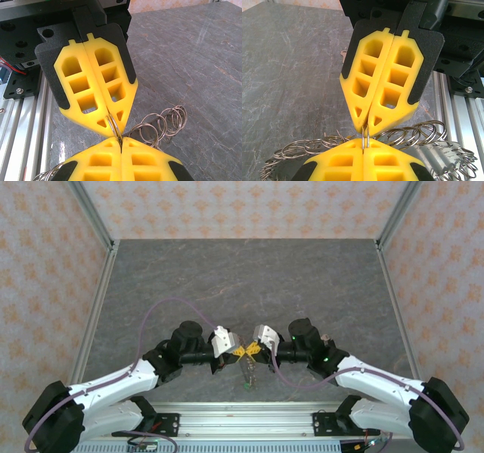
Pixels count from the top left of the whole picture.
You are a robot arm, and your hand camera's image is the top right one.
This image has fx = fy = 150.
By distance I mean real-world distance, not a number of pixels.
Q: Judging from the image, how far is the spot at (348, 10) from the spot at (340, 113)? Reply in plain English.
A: A straight line from the spot at (348, 10) to the spot at (340, 113) would be 202 mm long.
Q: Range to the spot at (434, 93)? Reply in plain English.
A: The range from the camera to the spot at (434, 93) is 317 mm.
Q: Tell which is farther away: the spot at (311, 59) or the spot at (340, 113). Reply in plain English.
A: Looking at the spot at (311, 59) and the spot at (340, 113), the one further back is the spot at (311, 59).
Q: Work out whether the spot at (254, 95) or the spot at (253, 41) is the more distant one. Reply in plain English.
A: Of the spot at (254, 95) and the spot at (253, 41), the one sitting further away is the spot at (253, 41).
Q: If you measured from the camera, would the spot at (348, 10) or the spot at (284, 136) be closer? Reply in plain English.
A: Looking at the spot at (348, 10) and the spot at (284, 136), the camera sits closer to the spot at (348, 10).
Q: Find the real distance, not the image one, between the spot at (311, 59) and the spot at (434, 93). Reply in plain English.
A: The segment joining the spot at (311, 59) and the spot at (434, 93) has a length of 309 mm.
